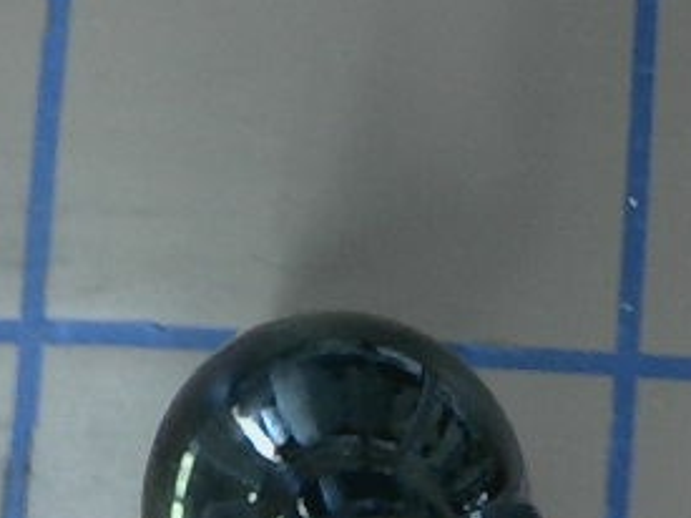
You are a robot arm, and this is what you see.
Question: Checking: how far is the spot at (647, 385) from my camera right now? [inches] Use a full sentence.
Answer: The spot at (647, 385) has a depth from the camera of 18.9 inches.

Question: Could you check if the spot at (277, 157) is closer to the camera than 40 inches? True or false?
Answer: True

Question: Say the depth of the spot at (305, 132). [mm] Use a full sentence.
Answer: The estimated depth of the spot at (305, 132) from the camera is 468 millimetres.

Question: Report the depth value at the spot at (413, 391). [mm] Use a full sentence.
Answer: From the lens, the spot at (413, 391) is about 225 millimetres away.

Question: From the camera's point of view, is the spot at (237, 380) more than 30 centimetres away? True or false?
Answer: False

